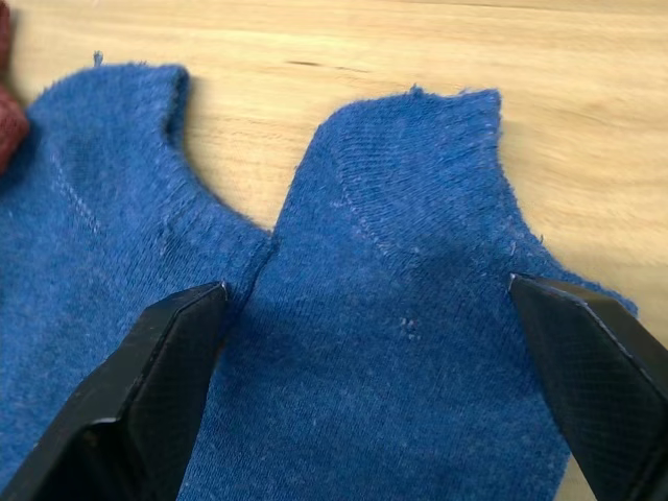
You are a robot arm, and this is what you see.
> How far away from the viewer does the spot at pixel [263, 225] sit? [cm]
The camera is 12.2 cm from the spot at pixel [263, 225].
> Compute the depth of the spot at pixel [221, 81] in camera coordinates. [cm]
Maybe 13.7 cm.
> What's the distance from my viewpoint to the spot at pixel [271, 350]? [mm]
99 mm or so.
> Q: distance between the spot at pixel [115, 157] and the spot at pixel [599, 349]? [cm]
It comes to 13.3 cm.
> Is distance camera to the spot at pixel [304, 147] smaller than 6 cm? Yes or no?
No.
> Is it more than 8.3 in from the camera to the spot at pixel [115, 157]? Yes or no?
No.
